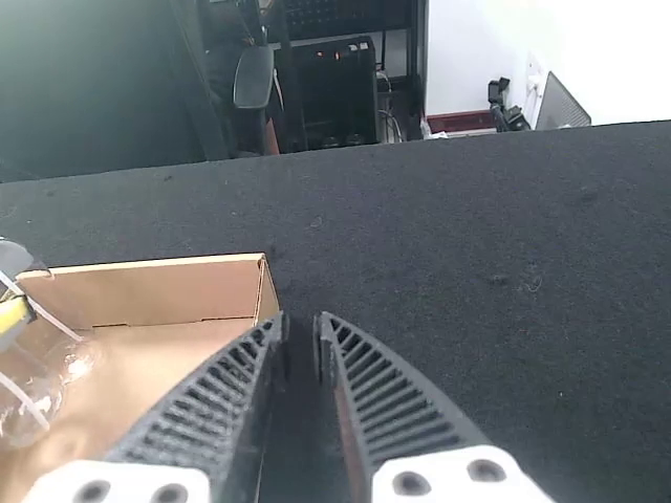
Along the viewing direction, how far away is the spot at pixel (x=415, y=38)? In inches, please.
It's 76.2 in away.
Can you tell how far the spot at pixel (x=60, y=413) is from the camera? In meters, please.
I'd say 0.267 m.
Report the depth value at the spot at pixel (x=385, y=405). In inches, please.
3.7 in from the camera.
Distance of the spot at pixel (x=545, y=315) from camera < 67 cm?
yes
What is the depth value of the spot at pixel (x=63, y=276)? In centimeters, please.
It's roughly 26.6 cm from the lens.
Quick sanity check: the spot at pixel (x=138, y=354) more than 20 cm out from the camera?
yes
